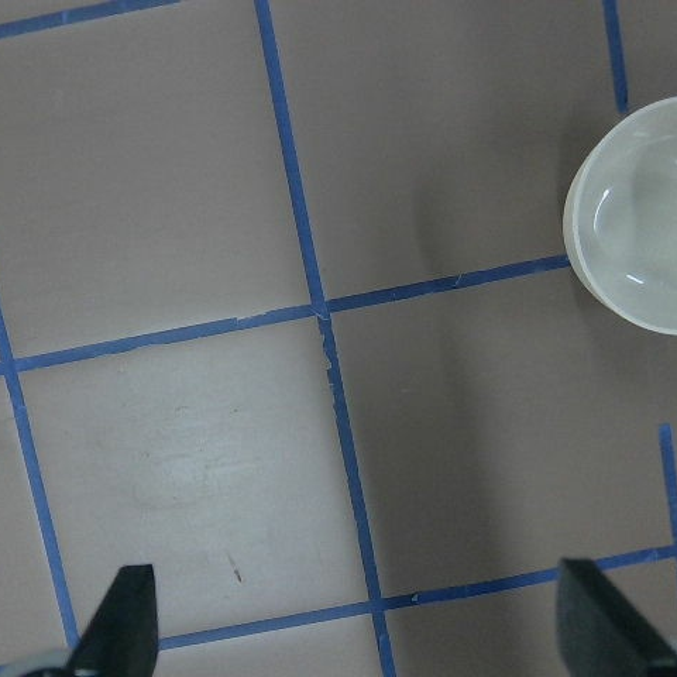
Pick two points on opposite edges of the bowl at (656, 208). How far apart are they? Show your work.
True size ≈ 14.3 cm
Edges: (655, 103), (655, 330)
Size in pixels = 330 - 103 = 227 px
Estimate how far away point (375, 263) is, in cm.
48.6
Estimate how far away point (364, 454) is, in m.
0.502
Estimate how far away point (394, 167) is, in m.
0.478
